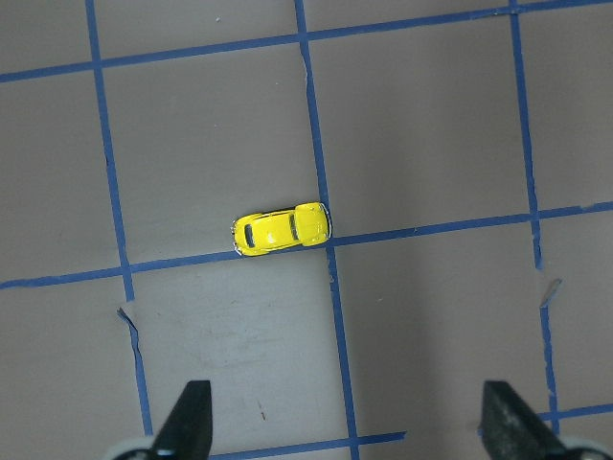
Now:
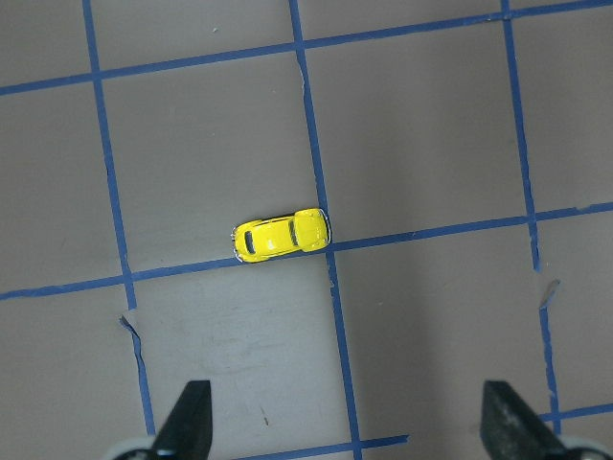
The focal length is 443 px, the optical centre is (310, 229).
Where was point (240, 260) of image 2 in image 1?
[240, 253]
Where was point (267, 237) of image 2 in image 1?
[267, 230]
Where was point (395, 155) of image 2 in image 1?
[397, 150]
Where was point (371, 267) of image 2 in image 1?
[371, 263]
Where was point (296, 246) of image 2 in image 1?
[296, 240]
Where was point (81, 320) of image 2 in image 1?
[79, 311]
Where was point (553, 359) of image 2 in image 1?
[552, 359]
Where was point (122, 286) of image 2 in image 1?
[120, 277]
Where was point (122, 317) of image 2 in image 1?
[119, 309]
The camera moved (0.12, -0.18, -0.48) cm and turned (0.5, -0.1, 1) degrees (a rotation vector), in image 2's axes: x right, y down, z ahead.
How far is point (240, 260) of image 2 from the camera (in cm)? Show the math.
Same point in image 1: (240, 253)
Lens distortion: small
With the camera's turn undone = (240, 253) rotated by (-0.5, 0.1, -1) degrees = (241, 258)
Parallax in y = 258 − 260 = -2 px, too small to triangulate
Estimated depth ≈ 51.7 cm
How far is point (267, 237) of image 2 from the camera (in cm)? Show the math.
Same point in image 1: (267, 230)
Lens distortion: small
With the camera's turn undone = (267, 230) rotated by (-0.5, 0.1, -1) degrees = (268, 235)
Parallax in y = 235 − 237 = -2 px, too small to triangulate
Estimated depth ≈ 48.8 cm
